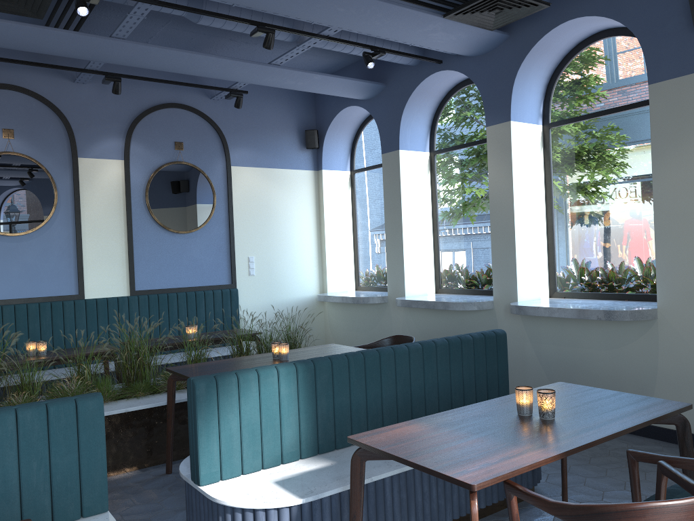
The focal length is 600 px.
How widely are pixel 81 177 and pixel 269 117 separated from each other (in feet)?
8.18

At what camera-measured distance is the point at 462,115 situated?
265 inches

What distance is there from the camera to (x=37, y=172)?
20.5 ft

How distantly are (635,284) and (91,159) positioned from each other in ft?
18.4

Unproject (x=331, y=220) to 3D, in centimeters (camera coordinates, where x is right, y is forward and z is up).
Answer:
(-21, 827, 55)

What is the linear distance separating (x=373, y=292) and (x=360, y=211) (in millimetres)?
1159

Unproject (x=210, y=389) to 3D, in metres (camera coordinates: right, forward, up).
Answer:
(-0.64, 2.83, -0.60)

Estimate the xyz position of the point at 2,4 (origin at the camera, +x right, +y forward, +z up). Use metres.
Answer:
(-2.53, 4.41, 1.88)

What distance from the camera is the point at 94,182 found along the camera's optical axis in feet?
21.6

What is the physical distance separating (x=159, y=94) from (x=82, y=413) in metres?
5.31

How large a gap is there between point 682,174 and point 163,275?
17.5 ft

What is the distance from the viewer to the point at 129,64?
18.6 ft

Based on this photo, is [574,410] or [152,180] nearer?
[574,410]

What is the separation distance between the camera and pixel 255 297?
7.69 meters

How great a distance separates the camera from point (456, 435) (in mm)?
2414

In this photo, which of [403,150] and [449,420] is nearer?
[449,420]

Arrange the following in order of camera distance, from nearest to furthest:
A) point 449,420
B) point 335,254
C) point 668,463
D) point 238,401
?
1. point 668,463
2. point 449,420
3. point 238,401
4. point 335,254

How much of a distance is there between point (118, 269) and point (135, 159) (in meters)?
1.27

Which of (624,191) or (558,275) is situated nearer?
(624,191)

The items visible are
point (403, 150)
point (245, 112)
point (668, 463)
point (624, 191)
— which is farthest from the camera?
point (245, 112)

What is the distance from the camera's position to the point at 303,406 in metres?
3.12

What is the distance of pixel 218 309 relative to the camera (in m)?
7.31

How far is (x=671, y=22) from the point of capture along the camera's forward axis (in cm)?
437
